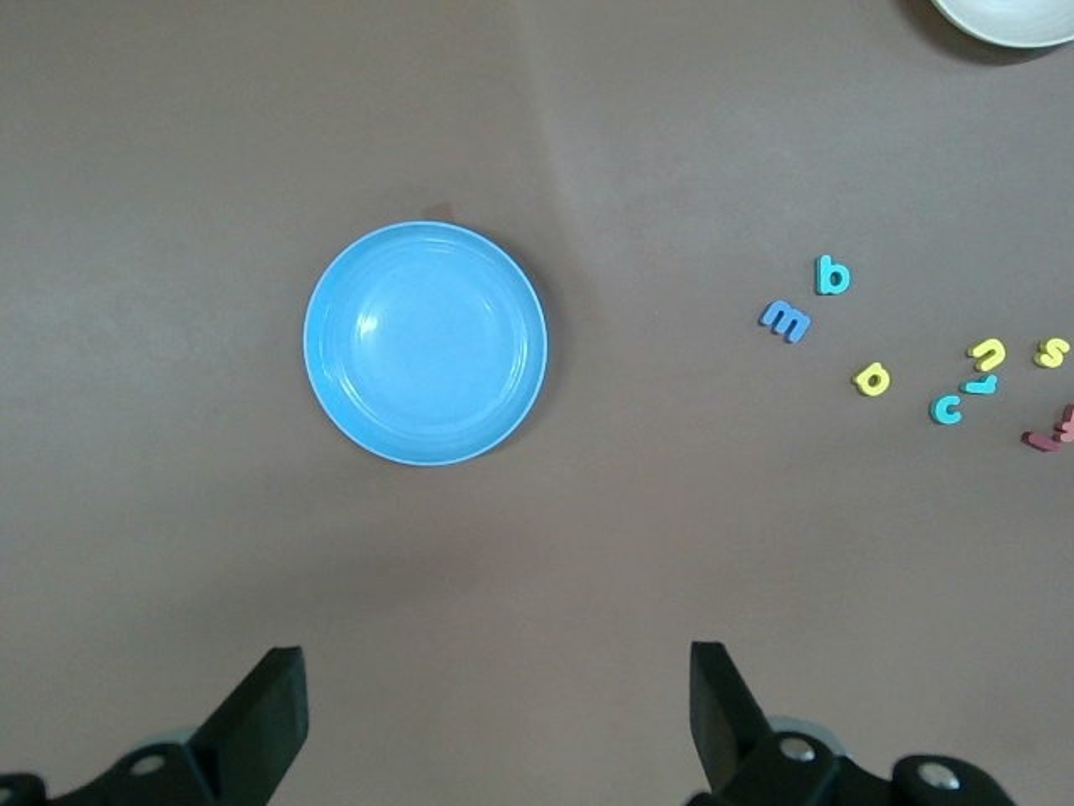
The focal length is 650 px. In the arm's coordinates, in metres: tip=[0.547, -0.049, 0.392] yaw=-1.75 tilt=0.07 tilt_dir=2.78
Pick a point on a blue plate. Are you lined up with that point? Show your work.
Blue plate: pixel (427, 343)
Spot straight below the gripper: (536, 410)
Error right in the picture ~ -0.091 m
Error up in the picture ~ 0.059 m
Picture right, in the arm's axes = (cos(yaw), sin(yaw)) = (cos(-1.75), sin(-1.75)) = (-0.178, -0.984)
Picture up, in the arm's axes = (-sin(yaw), cos(yaw)) = (0.984, -0.178)
Move = error right * picture right + error up * picture up = -0.091 * (-0.178, -0.984) + 0.059 * (0.984, -0.178) = (0.074, 0.079) m
Goal = tip + move = (0.547, -0.049) + (0.074, 0.079) = (0.621, 0.030) m
Distance to move = sqrt(0.074**2 + 0.079**2) = 0.108 m
Lined up (within 0.02 m)? 0.108 >= 0.02, so no
